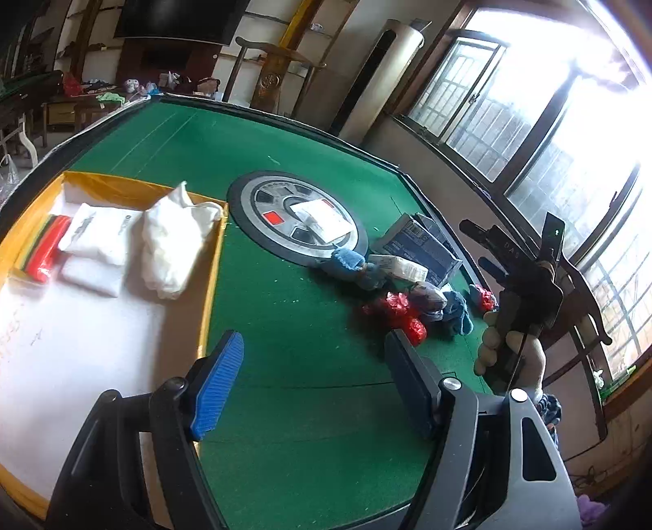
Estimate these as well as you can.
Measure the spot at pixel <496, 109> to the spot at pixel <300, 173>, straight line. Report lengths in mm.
From the spot at pixel <496, 109> to the spot at pixel <300, 173> it is 1646 mm.
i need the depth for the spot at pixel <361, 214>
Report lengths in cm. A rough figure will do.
In this image, the depth of the spot at pixel <361, 214> is roughly 45 cm.
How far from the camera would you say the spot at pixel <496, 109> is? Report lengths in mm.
The camera sees the spot at pixel <496, 109> at a depth of 1079 mm.
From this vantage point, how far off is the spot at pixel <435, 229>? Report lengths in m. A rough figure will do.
The spot at pixel <435, 229> is at a depth of 0.56 m.
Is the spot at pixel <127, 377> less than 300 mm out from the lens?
yes
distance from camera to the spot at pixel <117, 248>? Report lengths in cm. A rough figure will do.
The spot at pixel <117, 248> has a depth from the camera of 17 cm.
